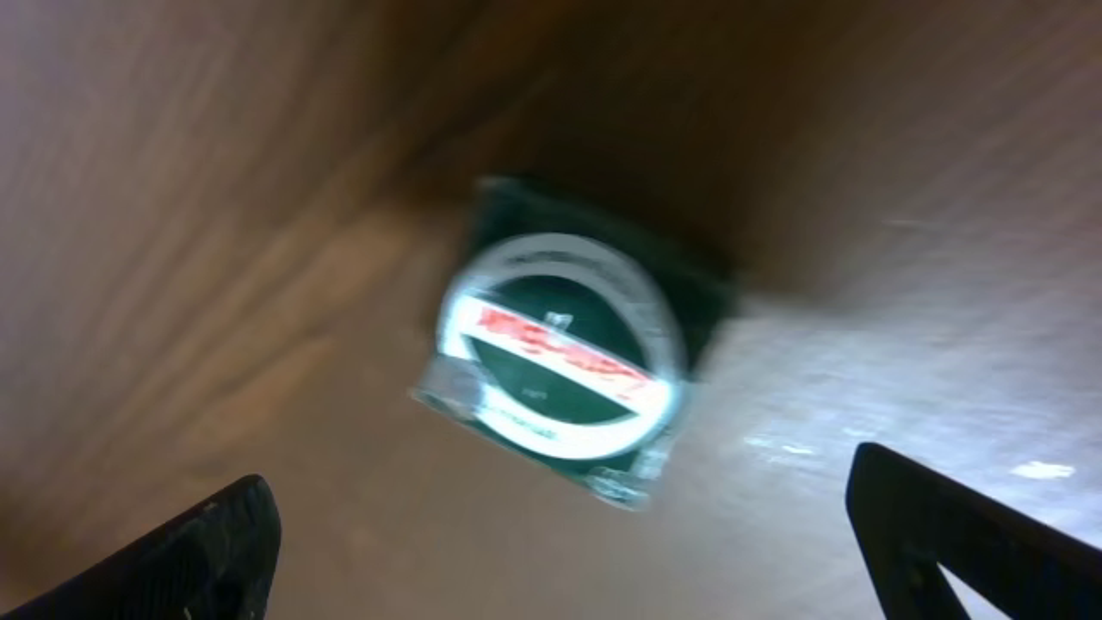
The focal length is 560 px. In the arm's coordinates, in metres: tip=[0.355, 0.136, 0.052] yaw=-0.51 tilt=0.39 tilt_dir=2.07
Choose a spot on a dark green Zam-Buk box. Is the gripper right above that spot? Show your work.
Dark green Zam-Buk box: pixel (582, 310)
Where the gripper would land: (601, 420)
Gap right in the picture ~ -0.005 m
Gap up in the picture ~ 0.026 m
Picture right, in the arm's axes = (cos(yaw), sin(yaw)) = (cos(-0.51), sin(-0.51)) = (0.873, -0.488)
Picture up, in the arm's axes = (-sin(yaw), cos(yaw)) = (0.488, 0.873)
Move = gap right * picture right + gap up * picture up = -0.005 * (0.873, -0.488) + 0.026 * (0.488, 0.873) = (0.008, 0.025) m
New position = tip + move = (0.355, 0.136) + (0.008, 0.025) = (0.363, 0.161) m
Distance to move = sqrt(0.008**2 + 0.025**2) = 0.026 m
Lined up (within 0.02 m)? 0.026 >= 0.02, so no
